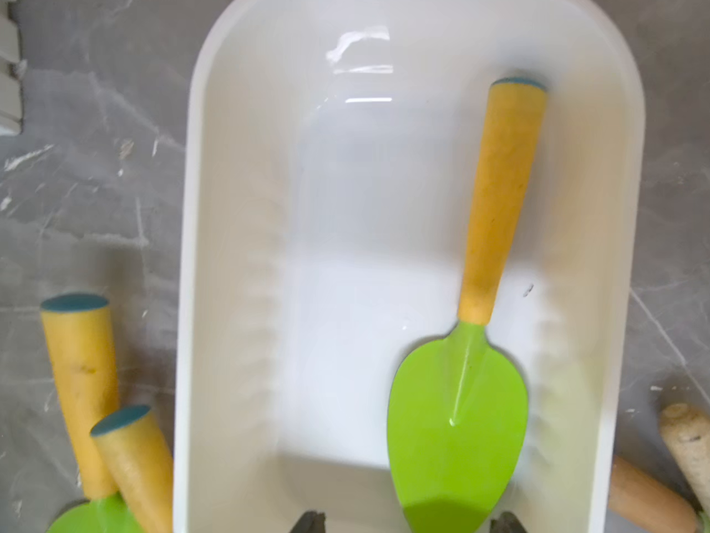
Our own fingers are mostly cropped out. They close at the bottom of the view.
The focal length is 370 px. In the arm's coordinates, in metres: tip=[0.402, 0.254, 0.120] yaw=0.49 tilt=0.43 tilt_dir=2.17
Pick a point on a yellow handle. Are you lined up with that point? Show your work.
Yellow handle: pixel (501, 201)
Where the gripper would land: (407, 415)
Error right in the picture ≈ 0.041 m
Error up in the picture ≈ 0.097 m
Picture right, in the arm's axes = (cos(yaw), sin(yaw)) = (cos(0.49), sin(0.49)) = (0.882, 0.471)
Picture up, in the arm's axes = (-sin(yaw), cos(yaw)) = (-0.471, 0.882)
Move = error right · picture right + error up · picture up = 0.041 · (0.882, 0.471) + 0.097 · (-0.471, 0.882) = (-0.010, 0.105) m
Goal = tip + move = (0.402, 0.254) + (-0.010, 0.105) = (0.392, 0.359) m
Length of the move = √((-0.010)² + 0.105²) = 0.105 m
Lined up (within 0.02 m)? 0.105 ≥ 0.02, so no
